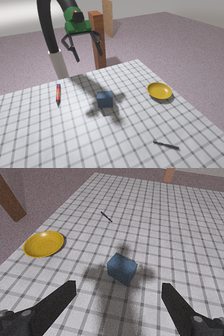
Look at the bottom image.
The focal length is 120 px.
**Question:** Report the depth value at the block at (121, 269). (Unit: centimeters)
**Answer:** Around 27.5 cm.

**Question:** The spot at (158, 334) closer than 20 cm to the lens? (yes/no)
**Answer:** No.

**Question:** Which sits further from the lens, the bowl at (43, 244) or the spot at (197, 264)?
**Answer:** The bowl at (43, 244).

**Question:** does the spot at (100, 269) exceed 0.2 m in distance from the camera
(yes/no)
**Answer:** Yes.

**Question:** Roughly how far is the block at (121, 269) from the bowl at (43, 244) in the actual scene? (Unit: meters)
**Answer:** Around 0.277 m.

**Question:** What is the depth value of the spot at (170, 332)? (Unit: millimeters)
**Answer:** Around 242 mm.

